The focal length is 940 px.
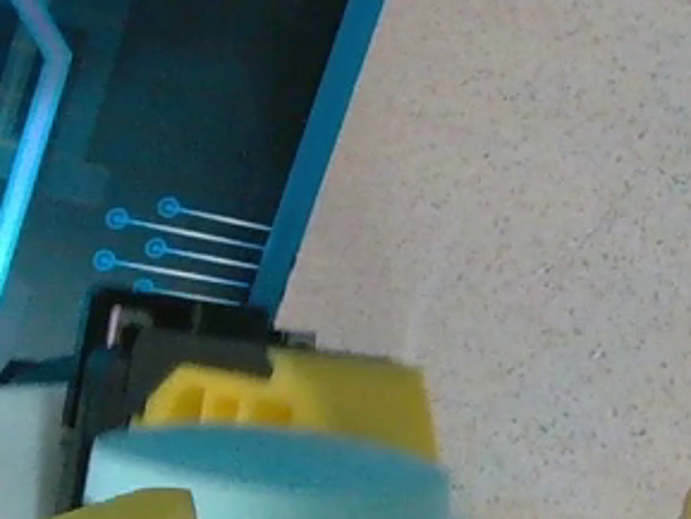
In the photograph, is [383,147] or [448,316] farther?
[383,147]

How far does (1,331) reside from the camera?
2.539 ft

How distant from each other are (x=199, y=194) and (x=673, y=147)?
449mm

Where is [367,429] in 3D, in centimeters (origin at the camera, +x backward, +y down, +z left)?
(-16.9, 3.0, -0.4)

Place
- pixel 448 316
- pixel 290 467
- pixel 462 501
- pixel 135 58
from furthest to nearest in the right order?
pixel 135 58
pixel 448 316
pixel 462 501
pixel 290 467

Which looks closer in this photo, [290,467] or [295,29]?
[290,467]

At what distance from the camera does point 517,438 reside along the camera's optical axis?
53.1 cm

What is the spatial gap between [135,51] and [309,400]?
24.70 inches

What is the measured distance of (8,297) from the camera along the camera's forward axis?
2.519 ft

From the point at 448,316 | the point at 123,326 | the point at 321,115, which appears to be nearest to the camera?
the point at 123,326

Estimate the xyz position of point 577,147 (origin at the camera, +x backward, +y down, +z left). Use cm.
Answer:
(-52.7, -6.5, -13.4)

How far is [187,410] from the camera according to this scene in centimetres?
18.4

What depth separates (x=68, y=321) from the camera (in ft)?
2.613

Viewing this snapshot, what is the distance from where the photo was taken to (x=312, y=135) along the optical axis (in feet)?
2.695

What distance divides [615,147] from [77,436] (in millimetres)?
369

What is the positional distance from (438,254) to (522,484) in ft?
0.541

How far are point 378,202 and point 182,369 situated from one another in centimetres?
51.2

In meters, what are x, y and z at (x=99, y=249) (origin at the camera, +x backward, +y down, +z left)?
(-0.787, -0.009, 0.200)

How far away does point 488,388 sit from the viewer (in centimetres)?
55.7

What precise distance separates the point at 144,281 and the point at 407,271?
0.270m

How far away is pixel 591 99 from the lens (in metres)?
0.524

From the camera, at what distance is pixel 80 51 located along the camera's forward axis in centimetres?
72.6

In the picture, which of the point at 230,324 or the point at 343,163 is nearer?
the point at 230,324
